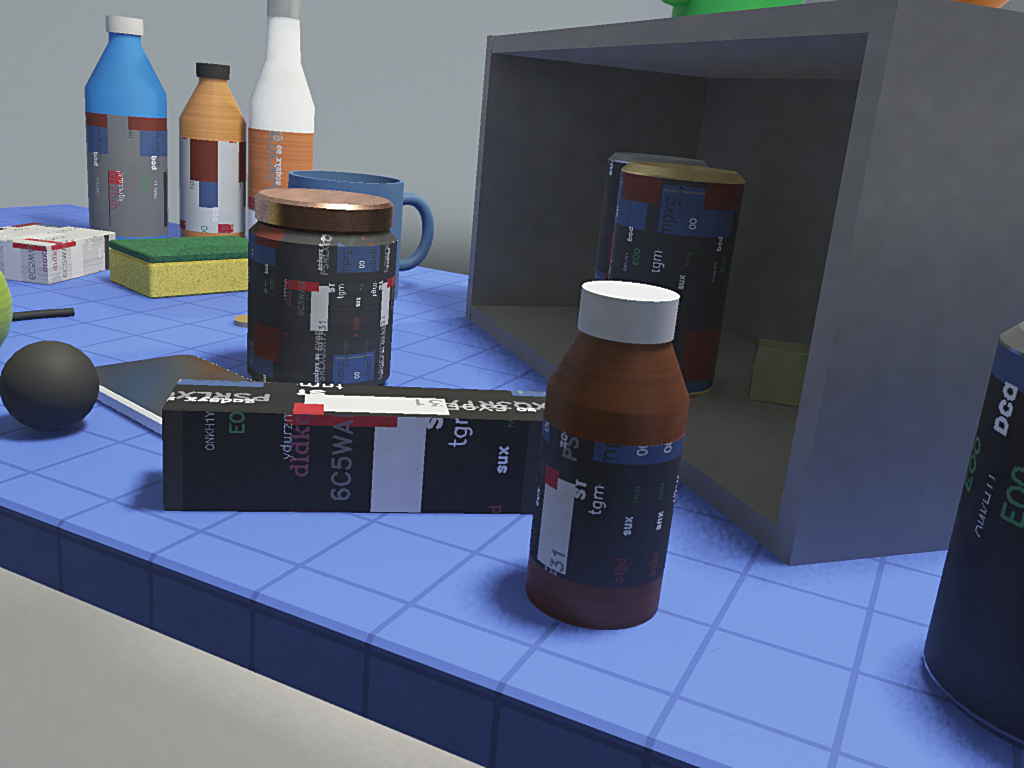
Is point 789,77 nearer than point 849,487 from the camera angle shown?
No

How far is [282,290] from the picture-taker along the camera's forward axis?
0.47 meters

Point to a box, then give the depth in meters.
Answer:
(52, 252), 0.687 meters

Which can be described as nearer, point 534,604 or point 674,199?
point 534,604

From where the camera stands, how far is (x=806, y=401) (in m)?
0.34

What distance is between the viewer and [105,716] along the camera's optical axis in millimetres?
1573

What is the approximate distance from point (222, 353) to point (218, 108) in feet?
1.33

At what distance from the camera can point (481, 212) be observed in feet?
2.24

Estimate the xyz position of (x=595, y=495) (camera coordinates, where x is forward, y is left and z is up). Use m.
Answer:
(0.286, -0.025, -0.034)

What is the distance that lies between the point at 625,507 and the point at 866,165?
0.14m

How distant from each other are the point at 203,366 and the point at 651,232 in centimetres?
24.8

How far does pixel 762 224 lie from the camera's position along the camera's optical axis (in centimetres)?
65.4

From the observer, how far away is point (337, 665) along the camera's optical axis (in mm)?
290

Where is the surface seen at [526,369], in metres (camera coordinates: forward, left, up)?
(0.587, -0.009, 0.009)

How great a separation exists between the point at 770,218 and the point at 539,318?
0.17 m

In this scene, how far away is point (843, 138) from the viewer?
576 millimetres

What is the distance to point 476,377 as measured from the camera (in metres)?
0.56

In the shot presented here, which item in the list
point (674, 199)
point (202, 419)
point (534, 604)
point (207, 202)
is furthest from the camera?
point (207, 202)
